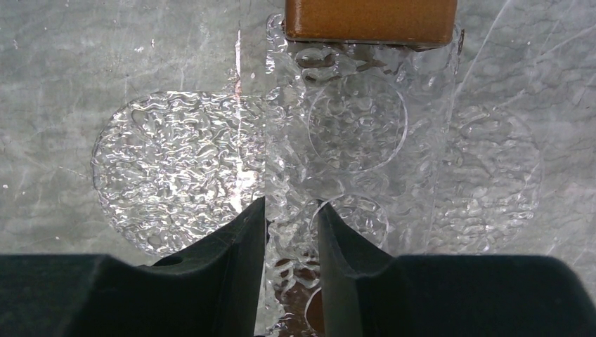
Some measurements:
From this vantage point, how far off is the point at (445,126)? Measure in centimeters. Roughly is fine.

around 19 centimeters

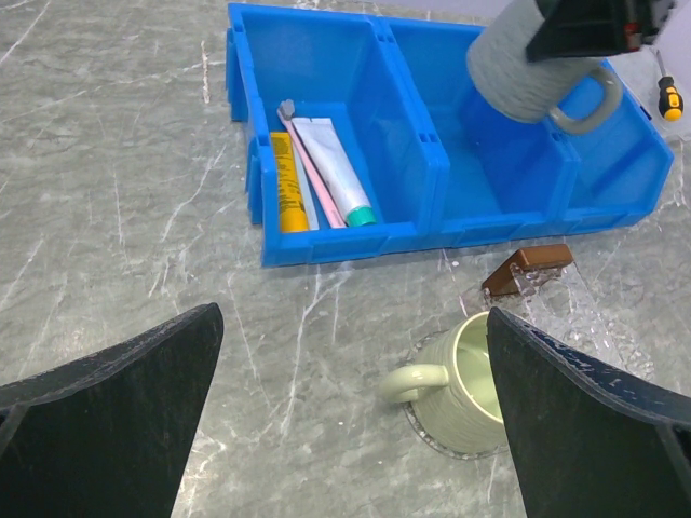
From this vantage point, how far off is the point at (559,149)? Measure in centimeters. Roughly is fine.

around 45 centimeters

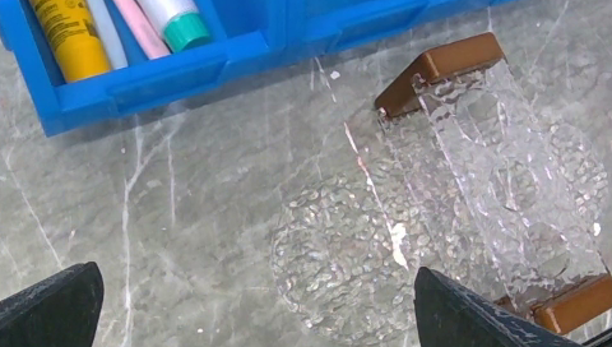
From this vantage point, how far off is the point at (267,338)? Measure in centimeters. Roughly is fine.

around 35 centimeters

